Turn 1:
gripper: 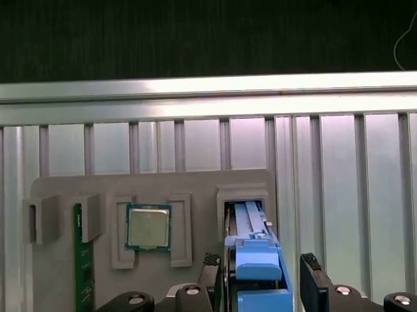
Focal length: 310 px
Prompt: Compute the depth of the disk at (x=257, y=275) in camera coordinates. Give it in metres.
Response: The camera is 0.115 m from the disk at (x=257, y=275).

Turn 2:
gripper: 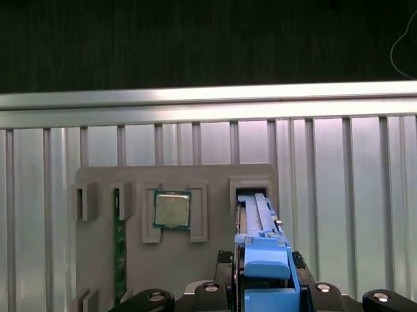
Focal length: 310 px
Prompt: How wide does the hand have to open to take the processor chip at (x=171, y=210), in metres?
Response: Close to 0.036 m.

